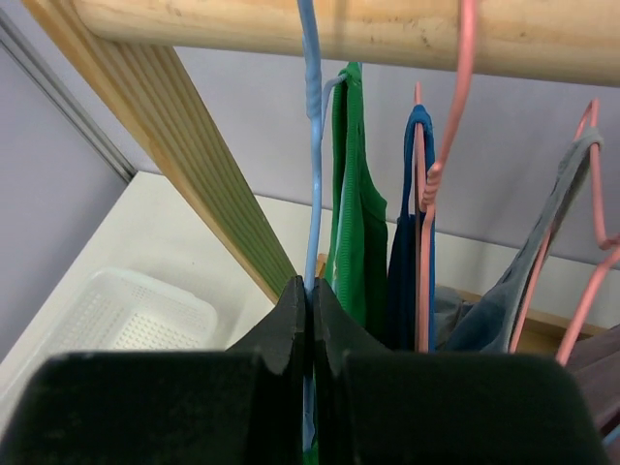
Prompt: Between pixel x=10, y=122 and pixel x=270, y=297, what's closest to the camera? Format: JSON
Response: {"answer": "pixel x=270, y=297"}

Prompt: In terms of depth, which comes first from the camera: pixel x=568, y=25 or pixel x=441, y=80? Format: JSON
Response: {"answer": "pixel x=568, y=25"}

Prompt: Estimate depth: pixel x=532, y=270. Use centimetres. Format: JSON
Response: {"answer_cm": 27.6}

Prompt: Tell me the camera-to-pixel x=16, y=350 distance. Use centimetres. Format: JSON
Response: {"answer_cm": 70.5}

